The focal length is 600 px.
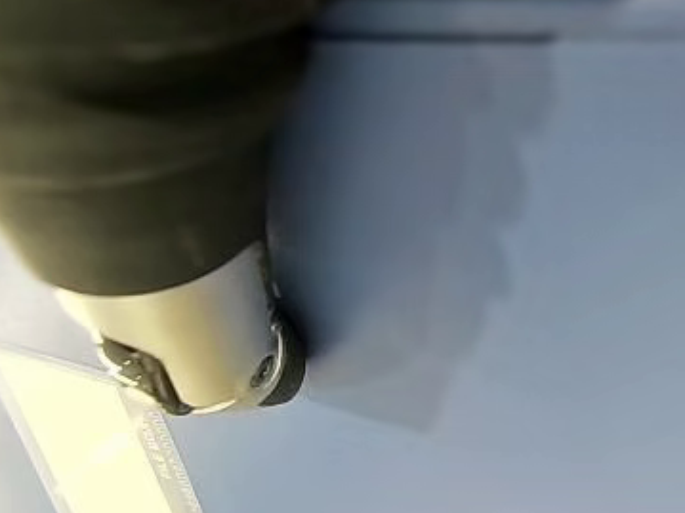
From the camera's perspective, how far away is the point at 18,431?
5.77 inches

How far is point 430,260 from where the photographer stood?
0.239 feet

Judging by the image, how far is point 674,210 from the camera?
0.057 meters

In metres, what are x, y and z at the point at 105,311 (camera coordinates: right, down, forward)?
(-0.028, 0.006, 0.076)

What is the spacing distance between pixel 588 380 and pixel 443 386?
19 mm

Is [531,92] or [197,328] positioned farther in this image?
[197,328]

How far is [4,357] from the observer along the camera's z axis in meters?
0.134

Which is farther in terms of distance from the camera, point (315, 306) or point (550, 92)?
point (315, 306)

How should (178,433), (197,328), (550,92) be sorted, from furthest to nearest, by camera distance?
(178,433), (197,328), (550,92)

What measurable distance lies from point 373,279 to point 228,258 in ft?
0.059

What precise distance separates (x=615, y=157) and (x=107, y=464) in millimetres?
119

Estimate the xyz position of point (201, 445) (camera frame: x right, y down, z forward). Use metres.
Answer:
(-0.025, 0.033, 0.115)

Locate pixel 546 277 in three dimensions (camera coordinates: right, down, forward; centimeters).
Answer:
(2.3, 0.2, 6.7)

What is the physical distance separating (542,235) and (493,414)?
29mm

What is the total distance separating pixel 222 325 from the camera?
79 millimetres

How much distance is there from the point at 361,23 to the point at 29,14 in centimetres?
2.9

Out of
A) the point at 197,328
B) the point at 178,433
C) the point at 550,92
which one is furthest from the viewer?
the point at 178,433

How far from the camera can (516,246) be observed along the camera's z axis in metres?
0.067

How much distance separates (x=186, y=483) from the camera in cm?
12.4

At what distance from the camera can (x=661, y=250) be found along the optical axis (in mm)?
60

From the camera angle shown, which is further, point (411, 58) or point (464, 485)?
point (464, 485)

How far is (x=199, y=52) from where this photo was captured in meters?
0.056
